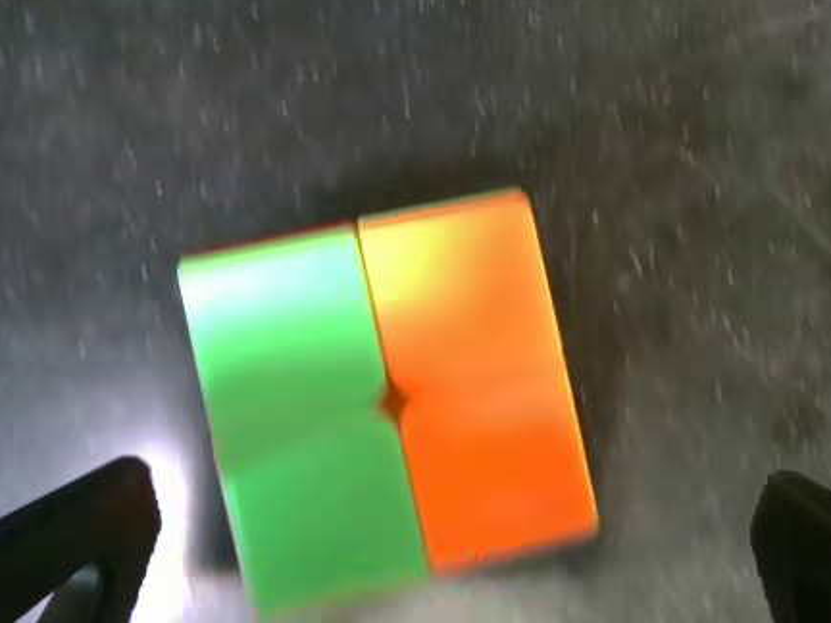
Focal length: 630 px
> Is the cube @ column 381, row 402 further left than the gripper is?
Yes
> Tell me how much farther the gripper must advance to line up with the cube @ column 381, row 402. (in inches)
0.5 in ahead.
